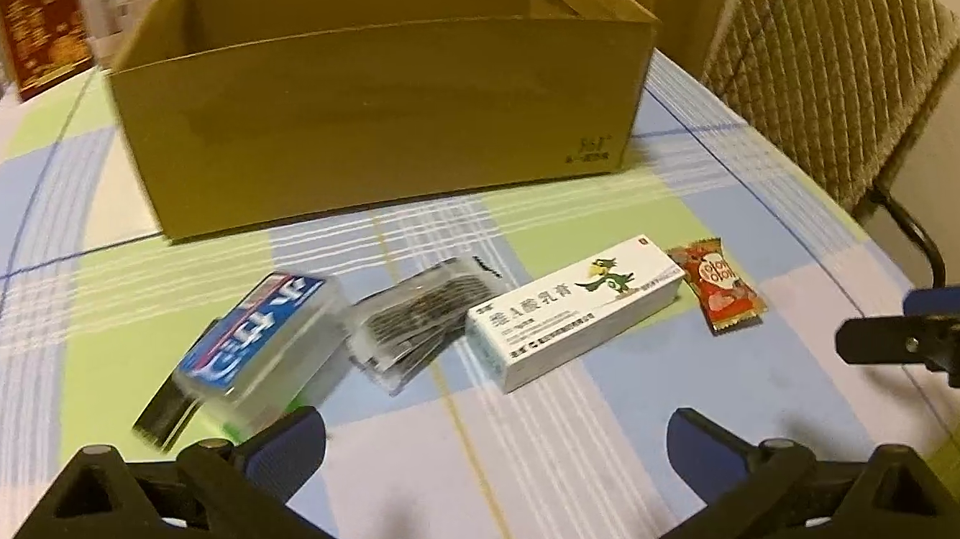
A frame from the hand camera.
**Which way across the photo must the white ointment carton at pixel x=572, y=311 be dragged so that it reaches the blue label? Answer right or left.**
left

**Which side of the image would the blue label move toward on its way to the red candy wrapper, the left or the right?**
right

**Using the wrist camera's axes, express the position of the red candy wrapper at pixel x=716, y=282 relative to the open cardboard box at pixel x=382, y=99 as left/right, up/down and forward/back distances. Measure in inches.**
7.8 to the right, then 4.0 down, then 0.9 forward

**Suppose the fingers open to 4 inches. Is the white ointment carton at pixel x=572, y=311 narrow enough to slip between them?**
Yes.

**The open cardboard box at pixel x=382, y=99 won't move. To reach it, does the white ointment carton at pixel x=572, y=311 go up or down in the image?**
up

